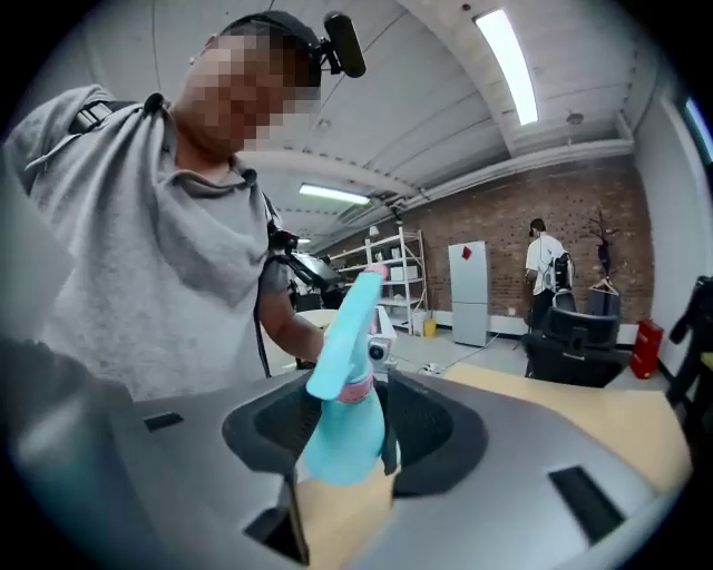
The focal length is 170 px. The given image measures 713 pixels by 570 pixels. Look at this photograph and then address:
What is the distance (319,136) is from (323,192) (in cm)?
77.7

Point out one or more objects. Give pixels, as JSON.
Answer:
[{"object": "pink collar", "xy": [358, 386]}]

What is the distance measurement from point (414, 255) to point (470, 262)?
145.7 centimetres

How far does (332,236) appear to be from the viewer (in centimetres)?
558.3

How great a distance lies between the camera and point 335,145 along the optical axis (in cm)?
171.0

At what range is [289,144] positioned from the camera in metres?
1.544

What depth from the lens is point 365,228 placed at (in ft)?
14.504

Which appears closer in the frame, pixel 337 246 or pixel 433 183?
pixel 433 183

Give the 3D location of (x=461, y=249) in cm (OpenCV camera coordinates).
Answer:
(145.8, -55.0, 207.5)

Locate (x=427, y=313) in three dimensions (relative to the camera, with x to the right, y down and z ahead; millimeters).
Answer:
(1377, 460, 3105)

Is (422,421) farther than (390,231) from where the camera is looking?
No

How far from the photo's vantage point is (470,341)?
2135 mm

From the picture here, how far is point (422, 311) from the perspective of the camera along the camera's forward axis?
123.33 inches

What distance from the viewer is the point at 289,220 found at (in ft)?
13.018

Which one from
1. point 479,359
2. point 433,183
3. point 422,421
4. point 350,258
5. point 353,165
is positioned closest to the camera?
point 422,421

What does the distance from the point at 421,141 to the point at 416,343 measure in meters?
2.964

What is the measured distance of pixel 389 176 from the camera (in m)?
2.559

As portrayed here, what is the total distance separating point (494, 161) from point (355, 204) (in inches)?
106.94
